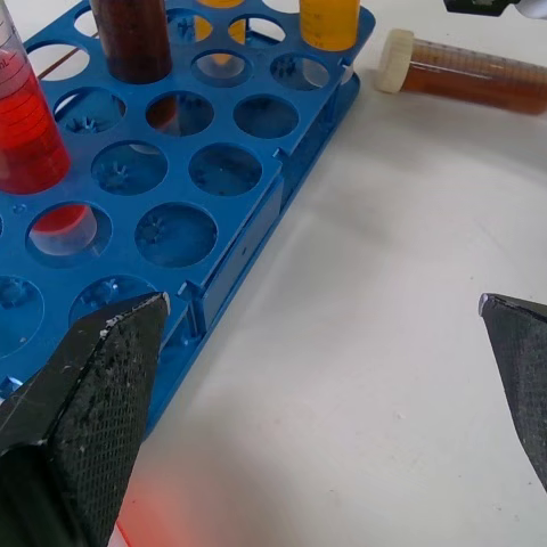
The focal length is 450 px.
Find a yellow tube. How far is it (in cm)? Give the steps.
Position in the image: (329, 22)
Edge pixels: (301, 25), (357, 25)
Size in pixels = 357 - 301 = 56 px
Physical size ≈ 2.7 cm
Depth = focal length × physical size / size in pixels = 450 × 2.7 / 56 = 21.7 cm
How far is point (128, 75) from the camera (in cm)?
18.5
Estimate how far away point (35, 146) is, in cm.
14.5
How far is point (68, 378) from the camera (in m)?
0.063
